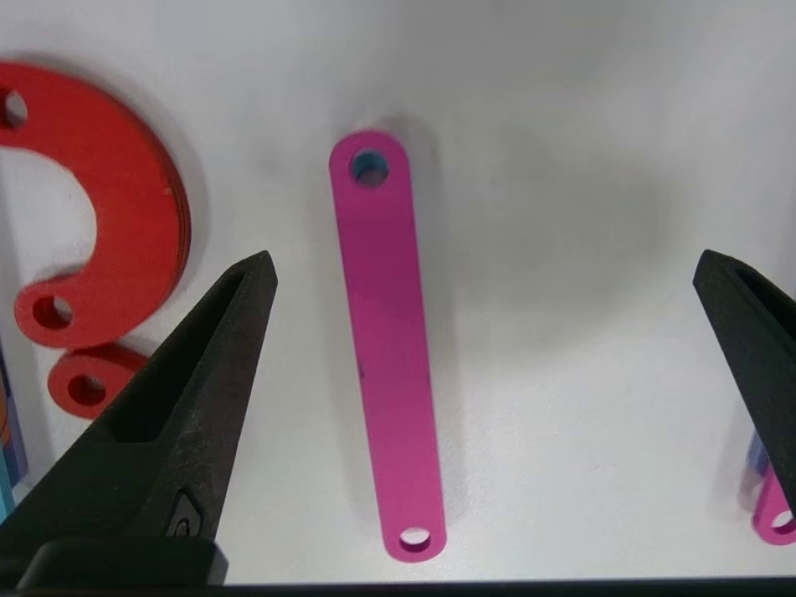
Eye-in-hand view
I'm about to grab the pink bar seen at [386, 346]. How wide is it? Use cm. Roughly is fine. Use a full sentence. Edge to edge, the pink bar seen at [386, 346] spans 2 cm.
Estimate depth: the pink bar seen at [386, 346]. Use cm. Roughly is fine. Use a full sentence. Relative to the camera, the pink bar seen at [386, 346] sits at a depth of 15 cm.
